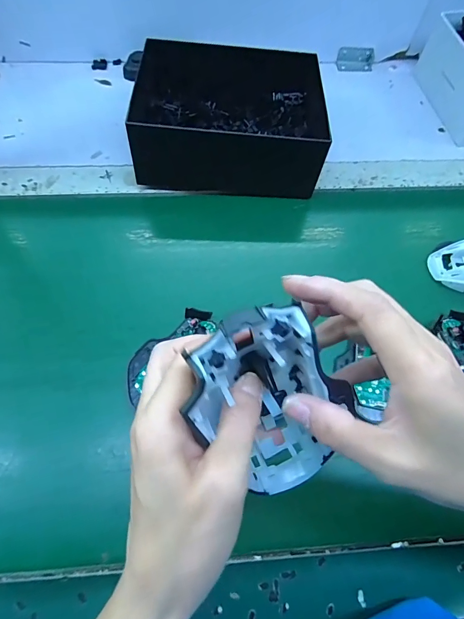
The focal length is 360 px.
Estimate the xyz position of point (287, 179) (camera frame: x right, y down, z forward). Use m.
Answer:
(0.072, -0.167, 0.458)

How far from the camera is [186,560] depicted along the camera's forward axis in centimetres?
14.6

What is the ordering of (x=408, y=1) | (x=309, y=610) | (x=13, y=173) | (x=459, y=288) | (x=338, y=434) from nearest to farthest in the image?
(x=338, y=434)
(x=309, y=610)
(x=459, y=288)
(x=13, y=173)
(x=408, y=1)

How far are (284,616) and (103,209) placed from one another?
1.595ft

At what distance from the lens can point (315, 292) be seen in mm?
170

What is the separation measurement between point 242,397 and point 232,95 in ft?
1.595

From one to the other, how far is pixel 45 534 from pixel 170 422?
0.256 meters

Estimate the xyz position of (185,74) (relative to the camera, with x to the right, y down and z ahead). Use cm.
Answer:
(-6.5, -32.4, 49.0)

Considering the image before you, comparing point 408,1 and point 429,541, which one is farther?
point 408,1

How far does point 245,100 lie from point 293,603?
1.914ft

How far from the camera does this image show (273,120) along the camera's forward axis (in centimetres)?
50.6

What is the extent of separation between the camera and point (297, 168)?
17.49 inches

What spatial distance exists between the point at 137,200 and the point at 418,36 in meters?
0.541

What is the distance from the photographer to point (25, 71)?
572 mm

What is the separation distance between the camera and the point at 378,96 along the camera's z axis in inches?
22.89

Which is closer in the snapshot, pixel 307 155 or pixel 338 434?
pixel 338 434

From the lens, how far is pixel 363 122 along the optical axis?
0.550 m

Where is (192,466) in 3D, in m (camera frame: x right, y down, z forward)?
(-0.018, 0.070, 0.160)

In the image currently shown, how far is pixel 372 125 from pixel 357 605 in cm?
59.6

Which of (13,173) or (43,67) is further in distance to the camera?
(43,67)

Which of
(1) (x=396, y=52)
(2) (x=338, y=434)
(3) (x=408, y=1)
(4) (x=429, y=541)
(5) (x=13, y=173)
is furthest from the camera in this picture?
(1) (x=396, y=52)

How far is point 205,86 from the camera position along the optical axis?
1.651 feet

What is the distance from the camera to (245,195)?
0.484 m
